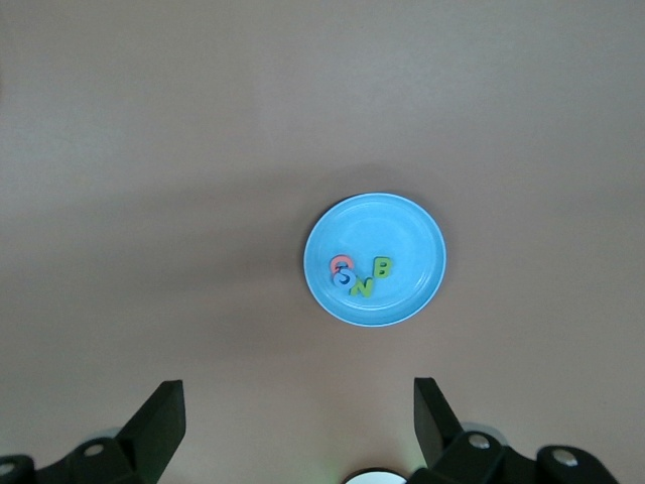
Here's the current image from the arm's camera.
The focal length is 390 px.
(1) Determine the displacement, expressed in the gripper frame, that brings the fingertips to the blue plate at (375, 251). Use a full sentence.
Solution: Using the gripper's own axes, the move from the fingertips to the blue plate is 87 mm right, 2 mm up and 399 mm forward.
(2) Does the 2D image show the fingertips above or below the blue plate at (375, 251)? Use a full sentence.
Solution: The fingertips appear below the blue plate at (375, 251) in the 2D image.
